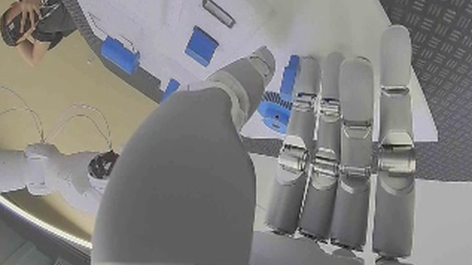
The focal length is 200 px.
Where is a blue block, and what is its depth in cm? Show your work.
Location: (201, 48)
Opposite edges: (189, 41), (213, 52)
Apparent size = √((213 − 189)² + (52 − 41)²) = 26 px
True size ≈ 2.0 cm
Distance = focal length × true size ÷ apparent size = 200 × 2.0 ÷ 26 = 15.4 cm
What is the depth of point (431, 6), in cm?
7.1
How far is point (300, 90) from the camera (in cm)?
14.0
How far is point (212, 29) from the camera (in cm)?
14.2
